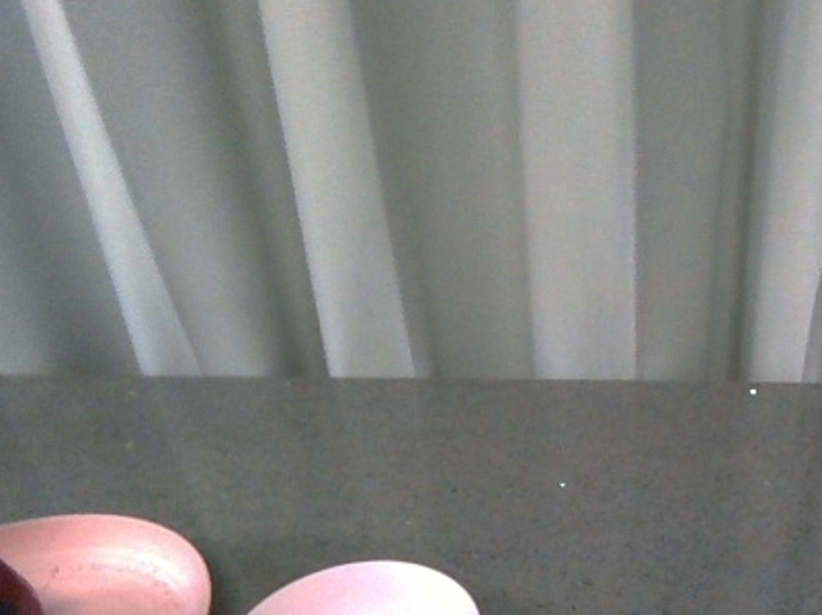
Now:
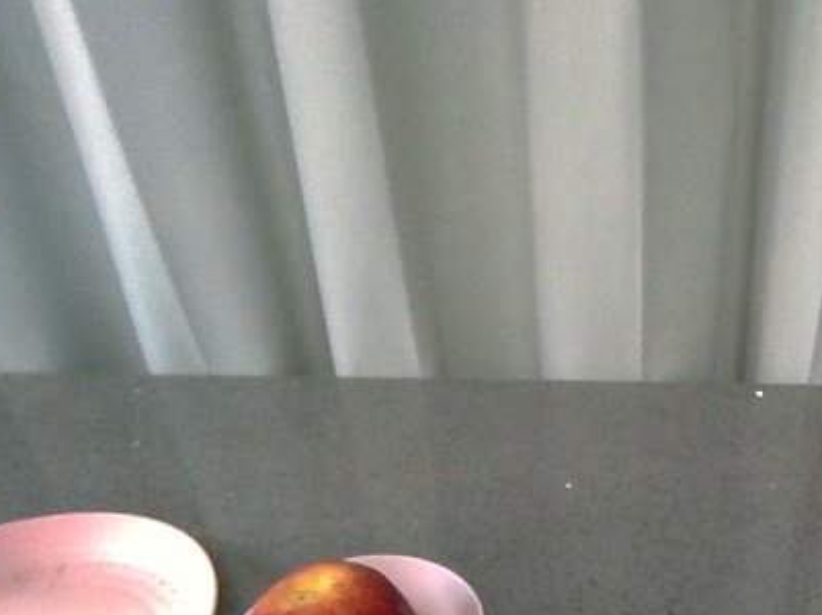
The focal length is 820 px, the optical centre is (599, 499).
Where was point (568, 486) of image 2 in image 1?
[562, 485]
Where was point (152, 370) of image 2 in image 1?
[145, 371]
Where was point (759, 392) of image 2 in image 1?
[753, 390]
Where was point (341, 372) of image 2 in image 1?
[334, 372]
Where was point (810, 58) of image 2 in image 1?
[801, 56]
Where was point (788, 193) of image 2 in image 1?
[780, 191]
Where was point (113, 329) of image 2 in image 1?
[106, 330]
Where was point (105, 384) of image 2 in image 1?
[99, 386]
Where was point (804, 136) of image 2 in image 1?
[796, 134]
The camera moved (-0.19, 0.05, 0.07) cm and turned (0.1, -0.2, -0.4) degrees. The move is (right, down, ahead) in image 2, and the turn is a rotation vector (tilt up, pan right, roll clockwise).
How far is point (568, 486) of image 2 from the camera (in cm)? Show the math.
In image 1: (562, 485)
Lens distortion: small
With the camera's turn undone = (562, 485) rotated by (-0.1, 0.2, 0.4) degrees = (565, 486)
Parallax in x = 565 - 568 = -3 px, too small to triangulate
Depth by eye: about 57.0 cm
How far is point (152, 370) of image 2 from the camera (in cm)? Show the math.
In image 1: (145, 371)
Lens distortion: small
With the camera's turn undone = (145, 371) rotated by (-0.1, 0.2, 0.4) degrees = (150, 370)
Parallax in x = 150 - 152 = -2 px, too small to triangulate
Depth by eye: about 75.6 cm
